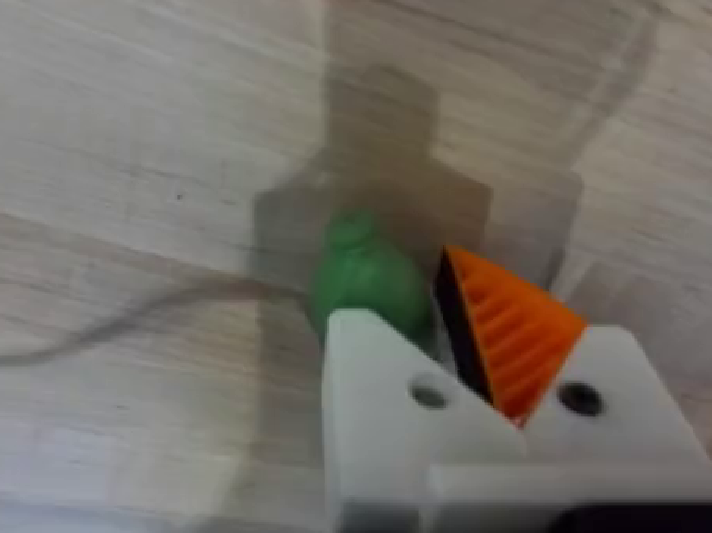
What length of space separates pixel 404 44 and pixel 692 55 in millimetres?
90

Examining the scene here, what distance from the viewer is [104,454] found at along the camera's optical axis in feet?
0.717

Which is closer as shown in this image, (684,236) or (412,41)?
(412,41)

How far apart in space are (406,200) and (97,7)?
4.19 inches

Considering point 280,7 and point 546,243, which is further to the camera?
point 546,243

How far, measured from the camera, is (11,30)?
5.64 inches

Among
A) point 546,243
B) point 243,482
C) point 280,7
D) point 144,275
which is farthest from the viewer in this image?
point 243,482

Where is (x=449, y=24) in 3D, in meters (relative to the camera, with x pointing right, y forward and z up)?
(0.026, 0.166, 0.069)

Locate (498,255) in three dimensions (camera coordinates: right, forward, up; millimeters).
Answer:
(50, 207, 4)

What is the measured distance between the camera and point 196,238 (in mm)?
182

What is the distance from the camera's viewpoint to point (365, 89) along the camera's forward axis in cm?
17.0

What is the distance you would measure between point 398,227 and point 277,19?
76 millimetres

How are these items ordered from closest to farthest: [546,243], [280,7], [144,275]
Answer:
[280,7], [144,275], [546,243]

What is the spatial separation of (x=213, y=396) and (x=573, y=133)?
0.513 ft

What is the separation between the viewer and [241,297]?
0.642 ft

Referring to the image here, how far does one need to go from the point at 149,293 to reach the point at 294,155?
6.8cm

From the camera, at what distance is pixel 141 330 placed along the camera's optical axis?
0.637 feet

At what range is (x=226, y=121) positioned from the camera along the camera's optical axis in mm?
166

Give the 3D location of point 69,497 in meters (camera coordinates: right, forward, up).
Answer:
(-0.119, 0.226, -0.096)

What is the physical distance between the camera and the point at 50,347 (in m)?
0.191

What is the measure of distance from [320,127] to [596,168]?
0.094m

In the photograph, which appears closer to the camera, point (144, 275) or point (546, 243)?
point (144, 275)

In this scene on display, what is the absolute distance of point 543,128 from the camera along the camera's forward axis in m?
0.187
